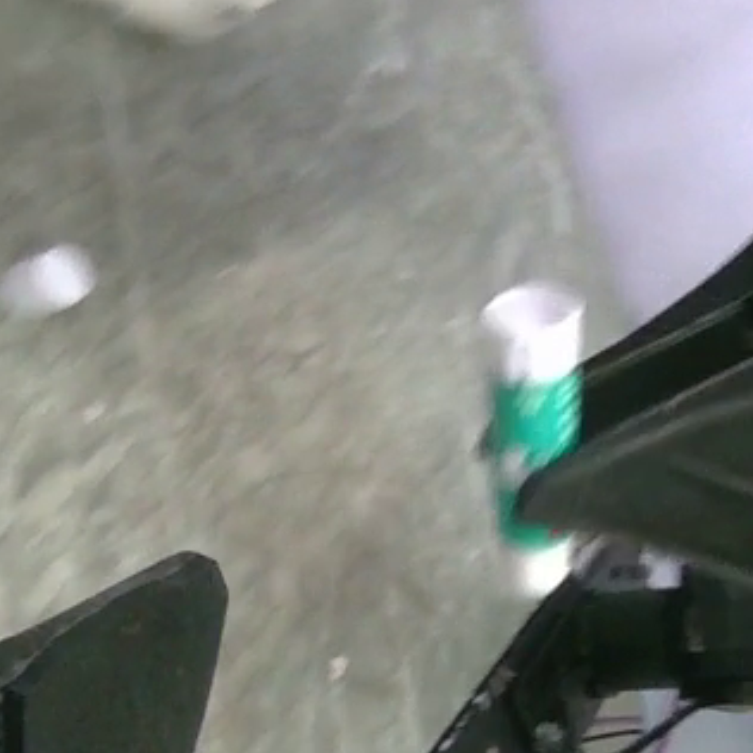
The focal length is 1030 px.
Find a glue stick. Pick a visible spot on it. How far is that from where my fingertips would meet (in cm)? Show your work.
Where the fingertips would meet: at (488, 580), depth ≈ 14.9 cm
Glue stick: at (537, 310), depth ≈ 21.8 cm
Forward = object depth - fingertip depth = 21.8 - 14.9 = 6.9 cm
Right of the fingertips ≈ 0.7 cm
Down from the fingertips ≈ -4.9 cm
Distance = √(forward² + right² + down²) = √(6.9² + 0.7² + (-4.9)²) = 8.5 cm
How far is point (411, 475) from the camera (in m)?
0.541
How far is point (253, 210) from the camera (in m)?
0.469
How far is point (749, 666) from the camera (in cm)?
56.5
